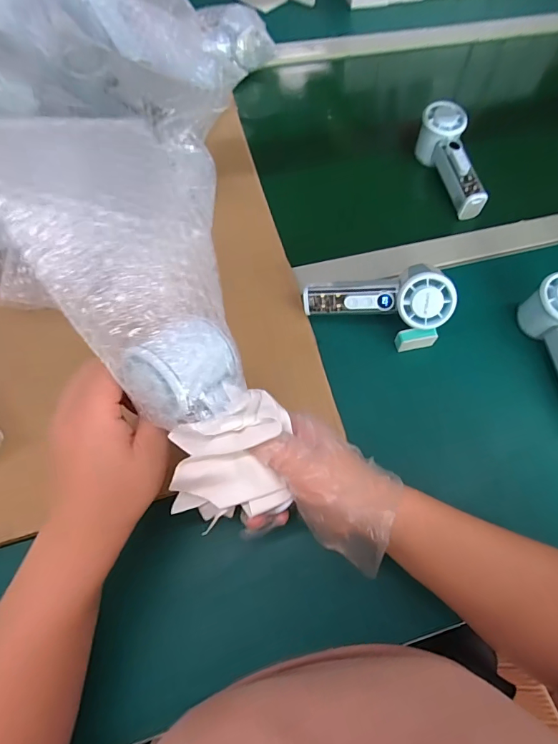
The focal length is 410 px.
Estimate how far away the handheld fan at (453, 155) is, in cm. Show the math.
Opposite edges: (432, 102), (463, 220)
Physical size ≈ 15.9 cm
Size in pixels = √((463 − 432)² + (220 − 102)²) = 122 px
Distance = focal length × physical size / size in pixels = 410 × 15.9 / 122 = 53.4 cm
